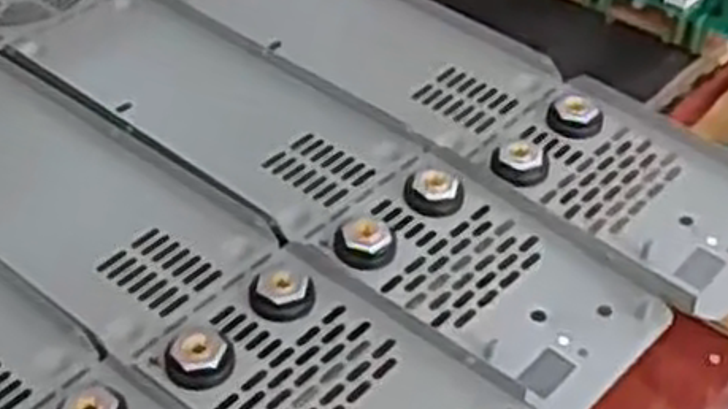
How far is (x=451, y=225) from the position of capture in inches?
22.95

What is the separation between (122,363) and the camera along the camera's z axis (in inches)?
20.21

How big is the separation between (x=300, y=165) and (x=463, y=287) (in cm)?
11.4

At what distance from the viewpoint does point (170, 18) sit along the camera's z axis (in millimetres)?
720

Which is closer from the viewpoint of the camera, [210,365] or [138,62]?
[210,365]

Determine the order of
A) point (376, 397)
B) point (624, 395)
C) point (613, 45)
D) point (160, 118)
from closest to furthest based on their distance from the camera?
point (376, 397)
point (624, 395)
point (160, 118)
point (613, 45)

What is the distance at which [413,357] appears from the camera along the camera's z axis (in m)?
0.518

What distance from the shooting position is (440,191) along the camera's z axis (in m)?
0.590

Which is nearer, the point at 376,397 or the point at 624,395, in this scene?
the point at 376,397

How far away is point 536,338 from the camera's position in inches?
21.17

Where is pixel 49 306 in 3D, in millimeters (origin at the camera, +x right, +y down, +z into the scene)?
(-143, 46, 536)

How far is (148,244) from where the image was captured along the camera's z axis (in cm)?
56.9

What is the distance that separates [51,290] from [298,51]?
224 mm

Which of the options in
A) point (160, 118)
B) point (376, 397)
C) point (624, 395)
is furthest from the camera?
point (160, 118)

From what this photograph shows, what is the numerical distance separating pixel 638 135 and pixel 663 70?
0.286 ft

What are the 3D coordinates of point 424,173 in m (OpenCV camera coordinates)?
(0.031, -0.016, 0.596)

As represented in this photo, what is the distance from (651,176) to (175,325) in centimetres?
25.7

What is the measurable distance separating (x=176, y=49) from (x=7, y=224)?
16.1 centimetres

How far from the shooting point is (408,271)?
0.561m

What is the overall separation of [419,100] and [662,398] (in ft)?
0.687

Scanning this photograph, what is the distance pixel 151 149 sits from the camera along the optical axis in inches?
24.58

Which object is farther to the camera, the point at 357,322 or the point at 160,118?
the point at 160,118

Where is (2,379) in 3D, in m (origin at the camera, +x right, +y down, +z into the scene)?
(-0.157, 0.076, 0.512)
